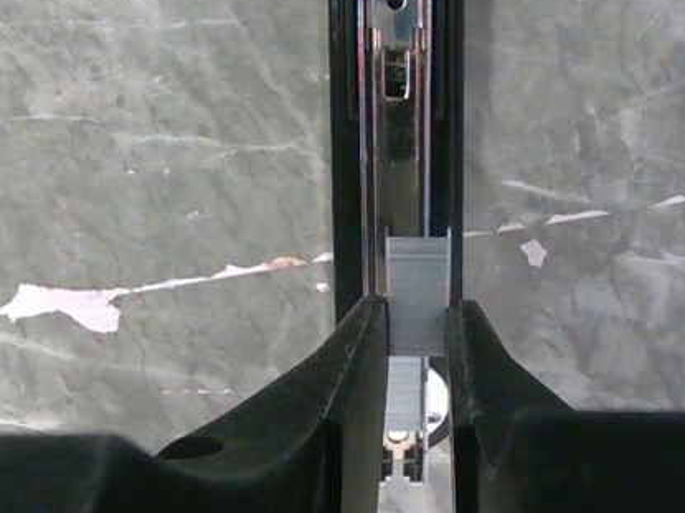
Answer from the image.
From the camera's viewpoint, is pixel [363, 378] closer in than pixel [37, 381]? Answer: yes
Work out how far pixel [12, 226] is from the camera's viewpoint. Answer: roughly 20.8 cm
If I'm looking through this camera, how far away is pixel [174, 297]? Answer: roughly 21.2 cm
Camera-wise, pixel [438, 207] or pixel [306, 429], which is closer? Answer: pixel [306, 429]
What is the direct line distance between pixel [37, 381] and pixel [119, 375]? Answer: roughly 2.4 cm
